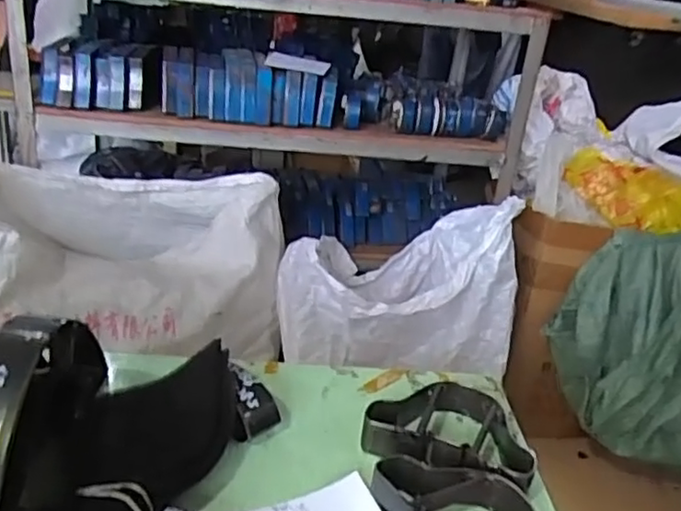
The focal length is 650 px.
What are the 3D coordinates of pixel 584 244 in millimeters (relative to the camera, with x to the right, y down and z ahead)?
(536, -24, 1416)

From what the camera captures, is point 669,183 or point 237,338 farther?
point 669,183

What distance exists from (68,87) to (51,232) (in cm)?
28.9

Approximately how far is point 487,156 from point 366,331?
0.493 metres

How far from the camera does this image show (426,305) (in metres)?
1.265

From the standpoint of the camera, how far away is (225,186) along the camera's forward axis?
134.8 cm

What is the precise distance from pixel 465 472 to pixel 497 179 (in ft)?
4.036

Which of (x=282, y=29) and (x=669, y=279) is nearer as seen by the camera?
(x=669, y=279)

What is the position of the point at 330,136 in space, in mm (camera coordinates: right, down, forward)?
(-21, -252, 1370)

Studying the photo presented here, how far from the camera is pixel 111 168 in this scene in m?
1.573

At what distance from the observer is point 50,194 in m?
1.282

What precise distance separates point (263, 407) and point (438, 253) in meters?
0.971

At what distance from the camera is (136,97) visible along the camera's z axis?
50.08 inches

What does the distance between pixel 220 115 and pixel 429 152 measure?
0.454 m

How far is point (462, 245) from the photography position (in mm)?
1372

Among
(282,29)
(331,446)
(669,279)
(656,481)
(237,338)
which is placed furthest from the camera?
(282,29)

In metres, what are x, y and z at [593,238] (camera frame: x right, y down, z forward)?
(0.551, -0.036, 1.409)

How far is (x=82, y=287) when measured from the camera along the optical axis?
3.676ft

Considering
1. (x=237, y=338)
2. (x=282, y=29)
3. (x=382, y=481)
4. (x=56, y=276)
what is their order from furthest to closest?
(x=282, y=29) → (x=237, y=338) → (x=56, y=276) → (x=382, y=481)

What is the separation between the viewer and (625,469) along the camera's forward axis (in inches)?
62.01

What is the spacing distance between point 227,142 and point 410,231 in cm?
48.9

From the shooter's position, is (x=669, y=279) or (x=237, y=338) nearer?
(x=237, y=338)

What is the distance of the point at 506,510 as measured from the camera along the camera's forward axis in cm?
44.0
